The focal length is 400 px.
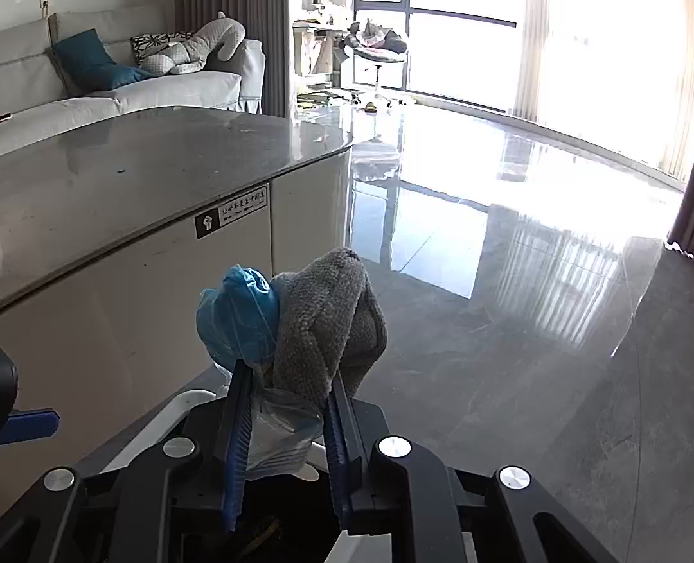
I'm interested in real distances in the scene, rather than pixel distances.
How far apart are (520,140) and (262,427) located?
10.458 feet

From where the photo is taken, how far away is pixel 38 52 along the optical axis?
130.4 centimetres

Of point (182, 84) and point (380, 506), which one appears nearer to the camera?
point (380, 506)

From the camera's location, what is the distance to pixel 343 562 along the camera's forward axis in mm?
220

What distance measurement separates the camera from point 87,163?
1.655 feet

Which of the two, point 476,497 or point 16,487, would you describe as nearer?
point 476,497

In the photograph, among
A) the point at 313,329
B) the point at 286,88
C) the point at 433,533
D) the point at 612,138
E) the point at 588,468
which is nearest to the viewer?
the point at 433,533

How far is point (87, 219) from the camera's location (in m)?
0.342

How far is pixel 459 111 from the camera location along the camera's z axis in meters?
3.341

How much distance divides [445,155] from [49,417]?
223.4cm

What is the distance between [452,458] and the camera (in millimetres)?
582

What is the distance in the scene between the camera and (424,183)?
65.63 inches

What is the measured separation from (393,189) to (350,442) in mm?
1555

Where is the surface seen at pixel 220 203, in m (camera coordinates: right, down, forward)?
(-0.136, -0.085, 0.408)

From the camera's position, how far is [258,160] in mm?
506

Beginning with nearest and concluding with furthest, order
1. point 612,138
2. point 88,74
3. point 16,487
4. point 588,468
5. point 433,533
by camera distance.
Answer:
1. point 433,533
2. point 16,487
3. point 588,468
4. point 88,74
5. point 612,138

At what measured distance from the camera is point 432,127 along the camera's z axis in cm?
274.7

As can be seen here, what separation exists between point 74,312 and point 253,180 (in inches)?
9.79

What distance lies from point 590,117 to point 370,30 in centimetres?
206.9

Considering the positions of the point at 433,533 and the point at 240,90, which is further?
the point at 240,90

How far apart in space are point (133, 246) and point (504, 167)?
2110 millimetres

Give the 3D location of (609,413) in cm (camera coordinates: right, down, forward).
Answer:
(55.7, 26.6, 65.6)

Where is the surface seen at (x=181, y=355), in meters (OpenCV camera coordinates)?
(-0.197, 0.090, 0.440)
